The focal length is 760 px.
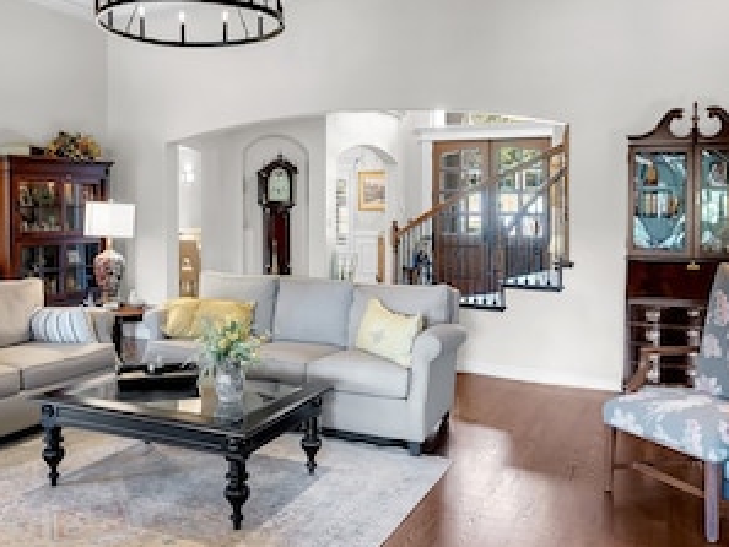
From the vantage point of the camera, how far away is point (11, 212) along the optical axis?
658 cm

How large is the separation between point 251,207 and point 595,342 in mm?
5485

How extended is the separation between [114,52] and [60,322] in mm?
3967

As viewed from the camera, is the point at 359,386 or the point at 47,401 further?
the point at 359,386

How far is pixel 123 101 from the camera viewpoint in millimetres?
8020

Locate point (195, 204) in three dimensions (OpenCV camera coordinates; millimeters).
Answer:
(-2452, -994, 10761)

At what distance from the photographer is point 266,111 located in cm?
734

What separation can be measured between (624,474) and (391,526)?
1.54 metres

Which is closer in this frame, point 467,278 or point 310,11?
point 310,11

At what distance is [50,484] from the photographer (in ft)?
12.7

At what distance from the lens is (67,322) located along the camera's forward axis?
17.1ft

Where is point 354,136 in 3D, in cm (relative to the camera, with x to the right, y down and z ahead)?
(-16, -187, 1031)

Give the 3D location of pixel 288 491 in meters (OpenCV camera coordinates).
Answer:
(-0.40, 1.11, 3.94)

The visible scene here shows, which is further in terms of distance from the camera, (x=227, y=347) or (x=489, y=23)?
(x=489, y=23)

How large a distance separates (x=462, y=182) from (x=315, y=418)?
302 inches

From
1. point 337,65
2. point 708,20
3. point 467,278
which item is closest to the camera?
point 708,20

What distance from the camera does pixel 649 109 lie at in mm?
6044

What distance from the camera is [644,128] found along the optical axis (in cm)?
606

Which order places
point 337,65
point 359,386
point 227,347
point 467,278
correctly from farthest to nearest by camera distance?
point 467,278, point 337,65, point 359,386, point 227,347

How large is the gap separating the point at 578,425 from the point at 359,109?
3.42 meters

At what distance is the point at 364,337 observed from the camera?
199 inches

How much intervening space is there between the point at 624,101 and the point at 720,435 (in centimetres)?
329

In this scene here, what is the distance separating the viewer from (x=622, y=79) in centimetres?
610
